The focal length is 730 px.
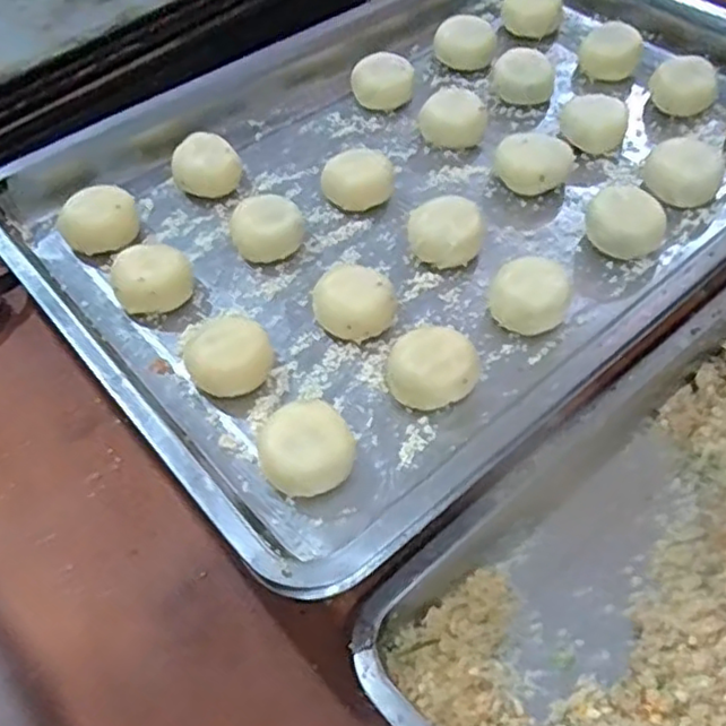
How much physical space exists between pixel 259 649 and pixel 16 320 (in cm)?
30.4

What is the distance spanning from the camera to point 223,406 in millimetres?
445

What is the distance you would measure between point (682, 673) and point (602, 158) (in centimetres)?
39.1

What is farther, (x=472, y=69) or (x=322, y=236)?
(x=472, y=69)

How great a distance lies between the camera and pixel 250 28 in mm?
792

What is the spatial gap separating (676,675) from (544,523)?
0.10 metres

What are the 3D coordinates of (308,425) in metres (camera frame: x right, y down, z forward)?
(-0.029, 0.034, 0.393)

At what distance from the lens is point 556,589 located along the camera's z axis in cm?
40.1

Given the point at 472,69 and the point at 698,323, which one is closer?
the point at 698,323

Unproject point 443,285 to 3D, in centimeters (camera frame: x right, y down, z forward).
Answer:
(5.5, -5.3, 50.3)

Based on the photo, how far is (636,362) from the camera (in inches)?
17.01

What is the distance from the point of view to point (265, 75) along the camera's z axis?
2.108 ft

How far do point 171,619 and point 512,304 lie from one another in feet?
0.90

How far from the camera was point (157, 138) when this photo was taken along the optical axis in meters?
0.59

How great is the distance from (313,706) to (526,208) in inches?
14.70

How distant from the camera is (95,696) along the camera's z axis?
0.39 metres

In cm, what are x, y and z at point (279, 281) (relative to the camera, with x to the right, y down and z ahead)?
(-5.7, -5.7, 50.6)

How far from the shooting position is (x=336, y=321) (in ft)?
1.51

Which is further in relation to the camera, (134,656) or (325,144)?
(325,144)

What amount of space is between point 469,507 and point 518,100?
39.0 centimetres

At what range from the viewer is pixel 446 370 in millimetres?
428

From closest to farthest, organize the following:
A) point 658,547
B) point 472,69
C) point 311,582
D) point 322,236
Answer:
point 311,582 → point 658,547 → point 322,236 → point 472,69

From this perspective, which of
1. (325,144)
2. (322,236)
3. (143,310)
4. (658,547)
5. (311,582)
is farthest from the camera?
(325,144)
